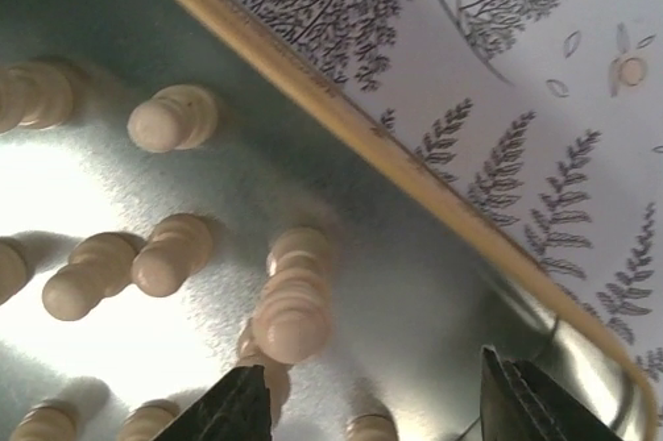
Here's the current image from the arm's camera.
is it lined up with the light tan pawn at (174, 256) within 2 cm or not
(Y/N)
N
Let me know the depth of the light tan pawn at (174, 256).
About 12.7 cm
